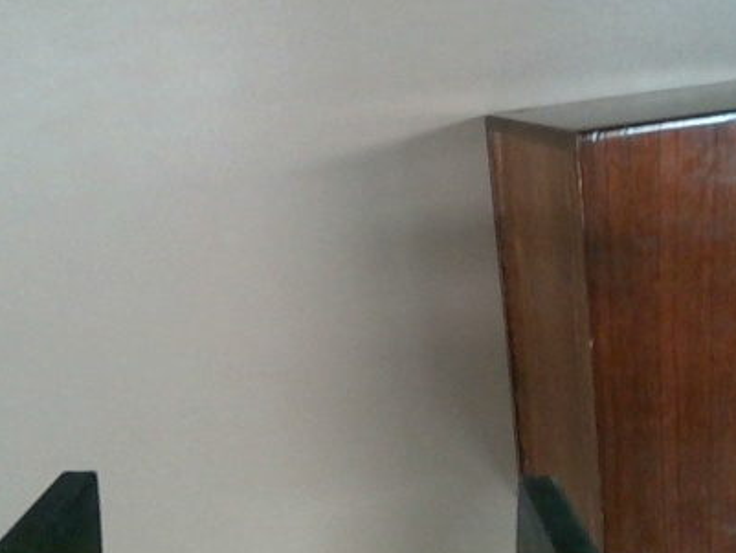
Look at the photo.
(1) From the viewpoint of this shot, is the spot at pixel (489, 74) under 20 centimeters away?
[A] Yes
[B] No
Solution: [B] No
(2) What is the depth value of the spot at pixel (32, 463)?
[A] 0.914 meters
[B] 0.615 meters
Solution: [B] 0.615 meters
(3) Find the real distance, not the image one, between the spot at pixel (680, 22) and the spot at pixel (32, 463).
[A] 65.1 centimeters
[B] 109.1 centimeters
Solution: [A] 65.1 centimeters
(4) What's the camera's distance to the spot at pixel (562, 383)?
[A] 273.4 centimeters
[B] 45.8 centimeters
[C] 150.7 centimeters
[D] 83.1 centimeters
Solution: [B] 45.8 centimeters
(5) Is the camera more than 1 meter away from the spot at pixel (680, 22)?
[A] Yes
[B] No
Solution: [B] No
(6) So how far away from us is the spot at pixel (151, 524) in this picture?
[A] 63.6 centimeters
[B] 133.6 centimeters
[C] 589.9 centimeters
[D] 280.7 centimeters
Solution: [A] 63.6 centimeters
